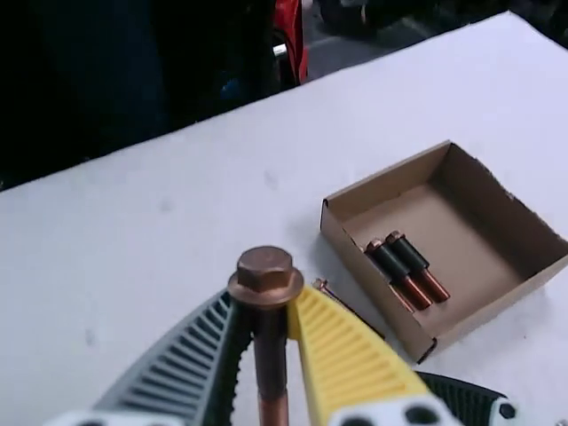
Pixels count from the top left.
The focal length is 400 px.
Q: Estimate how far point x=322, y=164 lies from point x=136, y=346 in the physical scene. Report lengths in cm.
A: ~26.3 cm
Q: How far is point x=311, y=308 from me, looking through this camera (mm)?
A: ~107 mm
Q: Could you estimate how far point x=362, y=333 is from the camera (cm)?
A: ~9.7 cm
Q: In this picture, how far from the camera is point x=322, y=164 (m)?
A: ~0.452 m
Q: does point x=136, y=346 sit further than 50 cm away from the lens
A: No
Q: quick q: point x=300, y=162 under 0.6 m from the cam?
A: Yes
